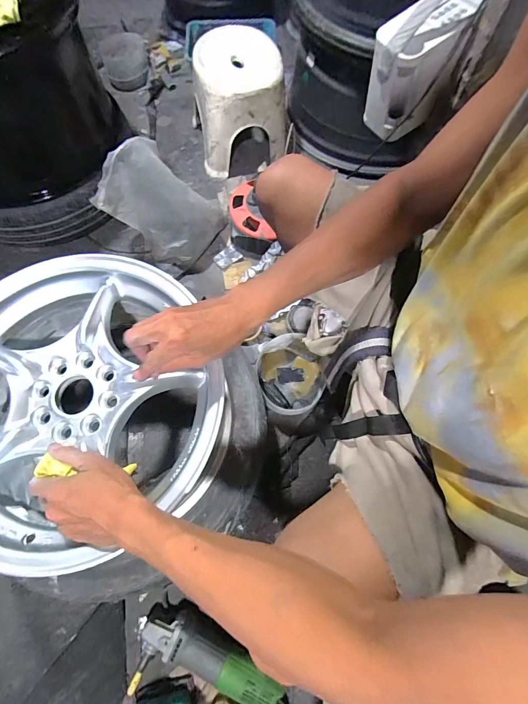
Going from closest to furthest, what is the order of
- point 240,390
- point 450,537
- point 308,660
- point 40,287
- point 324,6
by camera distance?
point 308,660
point 450,537
point 40,287
point 240,390
point 324,6

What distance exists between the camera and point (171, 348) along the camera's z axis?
364mm

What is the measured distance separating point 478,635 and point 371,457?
24.0cm

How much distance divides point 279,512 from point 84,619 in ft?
1.36

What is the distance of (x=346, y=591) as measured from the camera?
10.41 inches

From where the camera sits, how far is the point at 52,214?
78.9 cm

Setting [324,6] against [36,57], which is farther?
[324,6]

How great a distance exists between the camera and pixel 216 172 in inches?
39.87

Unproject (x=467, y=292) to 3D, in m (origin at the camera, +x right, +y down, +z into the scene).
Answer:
(0.165, -0.048, 0.299)

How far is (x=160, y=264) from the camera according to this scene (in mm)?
854

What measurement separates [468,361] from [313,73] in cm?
99.8

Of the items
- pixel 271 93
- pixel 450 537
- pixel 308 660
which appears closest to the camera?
pixel 308 660

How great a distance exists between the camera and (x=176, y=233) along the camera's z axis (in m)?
0.81

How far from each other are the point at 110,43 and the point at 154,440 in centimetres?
121.9

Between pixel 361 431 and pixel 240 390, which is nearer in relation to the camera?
pixel 361 431

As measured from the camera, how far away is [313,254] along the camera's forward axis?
0.41 metres

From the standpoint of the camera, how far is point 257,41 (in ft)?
2.95

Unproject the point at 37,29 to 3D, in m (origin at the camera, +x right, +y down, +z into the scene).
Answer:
(-0.412, -0.581, 0.594)

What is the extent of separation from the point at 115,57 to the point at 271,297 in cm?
118.6

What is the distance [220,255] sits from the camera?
3.000 feet

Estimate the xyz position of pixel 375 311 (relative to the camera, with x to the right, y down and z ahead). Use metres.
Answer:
(0.151, -0.055, 0.491)

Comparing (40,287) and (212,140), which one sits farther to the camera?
(212,140)

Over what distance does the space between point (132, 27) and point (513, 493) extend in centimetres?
169.3
